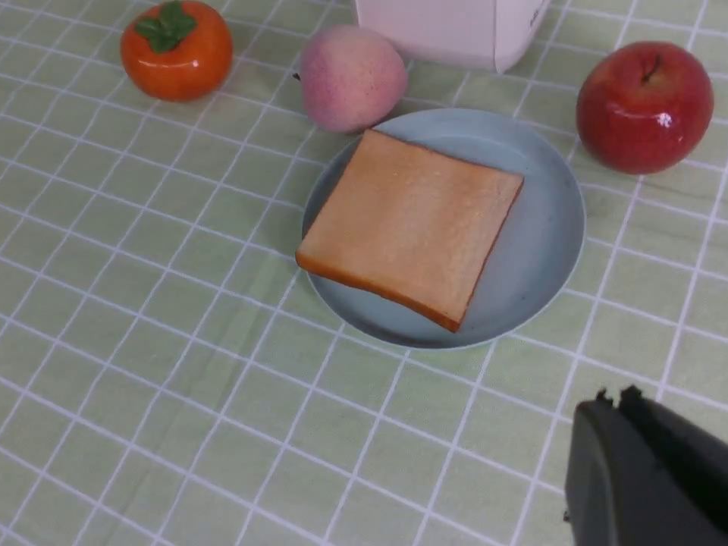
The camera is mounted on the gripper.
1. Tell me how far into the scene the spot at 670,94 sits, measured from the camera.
About 41.5 cm.
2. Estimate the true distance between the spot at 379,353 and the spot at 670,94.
Just about 23.5 cm.
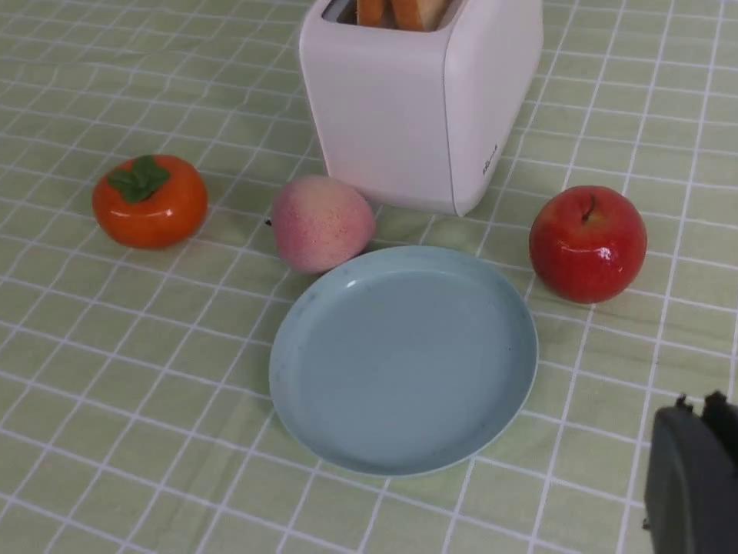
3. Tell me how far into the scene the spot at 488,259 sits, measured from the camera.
About 54.4 cm.
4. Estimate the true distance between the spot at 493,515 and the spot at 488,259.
Just about 20.3 cm.
